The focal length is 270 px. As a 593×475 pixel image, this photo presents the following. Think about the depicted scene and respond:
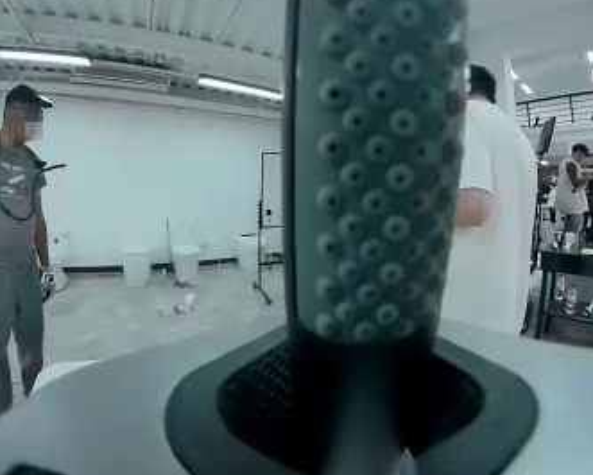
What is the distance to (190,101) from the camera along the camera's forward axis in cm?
358.6

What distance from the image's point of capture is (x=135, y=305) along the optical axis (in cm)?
289.8

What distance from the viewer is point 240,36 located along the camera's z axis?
2.37 metres

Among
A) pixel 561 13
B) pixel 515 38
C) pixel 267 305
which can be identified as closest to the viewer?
pixel 561 13

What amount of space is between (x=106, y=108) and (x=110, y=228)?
1712 mm

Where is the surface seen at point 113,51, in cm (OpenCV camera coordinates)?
(-230.2, -207.9, 253.2)

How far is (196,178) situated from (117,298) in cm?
208.8

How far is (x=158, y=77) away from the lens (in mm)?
2956

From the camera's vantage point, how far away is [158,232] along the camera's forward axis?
13.376 ft

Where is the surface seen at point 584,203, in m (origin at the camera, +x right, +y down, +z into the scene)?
(3.351, -0.228, 2.124)

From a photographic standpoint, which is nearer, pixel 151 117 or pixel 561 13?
pixel 561 13

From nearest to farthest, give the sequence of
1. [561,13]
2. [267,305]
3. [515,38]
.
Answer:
[561,13], [515,38], [267,305]

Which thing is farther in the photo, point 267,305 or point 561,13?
point 267,305

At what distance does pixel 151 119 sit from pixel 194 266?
2.25 metres

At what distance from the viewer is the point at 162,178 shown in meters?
3.94

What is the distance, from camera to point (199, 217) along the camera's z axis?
434.3 cm

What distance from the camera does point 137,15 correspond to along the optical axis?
1.89 metres

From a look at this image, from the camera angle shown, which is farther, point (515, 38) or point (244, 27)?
point (244, 27)

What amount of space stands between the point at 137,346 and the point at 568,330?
12.175ft

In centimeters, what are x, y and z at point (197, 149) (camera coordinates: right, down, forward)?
(-159.1, -133.5, 409.7)

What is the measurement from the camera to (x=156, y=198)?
396.1 cm

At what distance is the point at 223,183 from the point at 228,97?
1431mm

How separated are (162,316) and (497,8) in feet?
13.95
